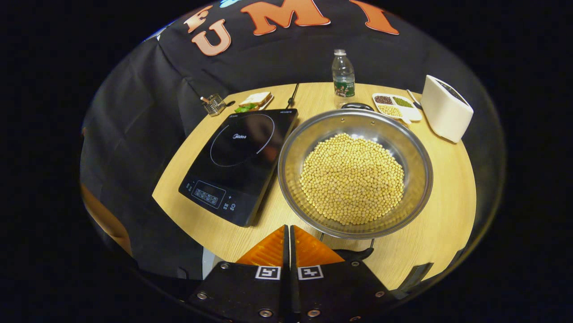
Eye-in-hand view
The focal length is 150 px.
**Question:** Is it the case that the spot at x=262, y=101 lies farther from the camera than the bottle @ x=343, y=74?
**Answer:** yes

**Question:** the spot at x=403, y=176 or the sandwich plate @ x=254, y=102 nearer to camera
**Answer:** The spot at x=403, y=176 sits closer.

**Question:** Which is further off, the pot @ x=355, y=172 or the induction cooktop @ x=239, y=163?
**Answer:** The induction cooktop is deeper.

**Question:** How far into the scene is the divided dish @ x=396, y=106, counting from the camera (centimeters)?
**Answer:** It's roughly 30.8 cm from the lens.

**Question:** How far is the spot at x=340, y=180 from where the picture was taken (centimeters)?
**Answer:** Estimated at 24.3 cm.

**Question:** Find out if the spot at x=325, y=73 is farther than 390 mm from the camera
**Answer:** yes

